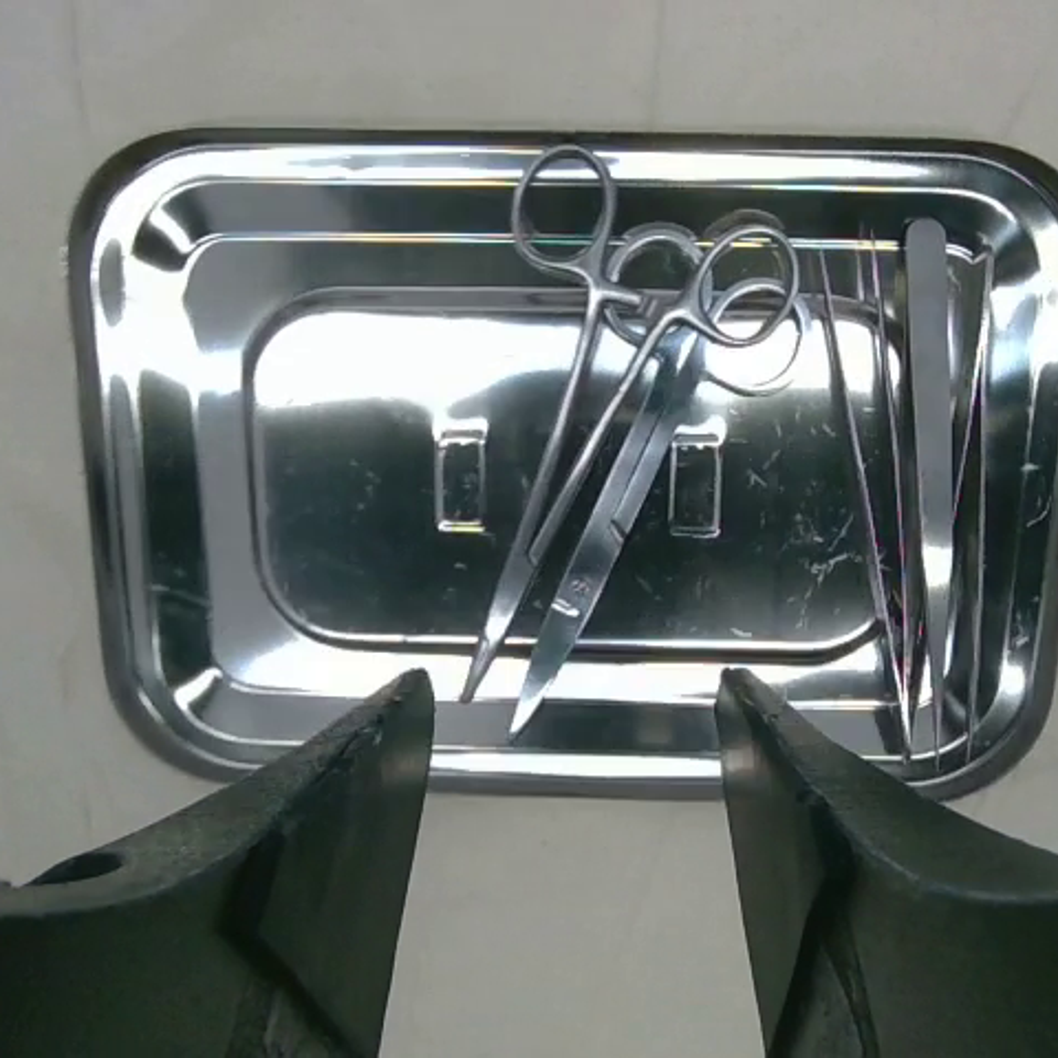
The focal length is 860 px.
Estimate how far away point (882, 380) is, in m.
0.21
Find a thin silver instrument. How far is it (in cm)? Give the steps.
Pixel: (926, 243)
Opposite edges: (924, 219), (941, 747)
Apparent span = sqrt((941 - 924)^2 + (747 - 219)^2) = 528 px
Real span ≈ 13.4 cm
Depth = focal length * real span / apparent span = 860 * 13.4 / 528 = 21.8 cm
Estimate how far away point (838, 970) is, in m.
0.07
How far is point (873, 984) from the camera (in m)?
0.06
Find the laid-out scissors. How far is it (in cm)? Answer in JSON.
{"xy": [594, 265], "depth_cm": 20.8}
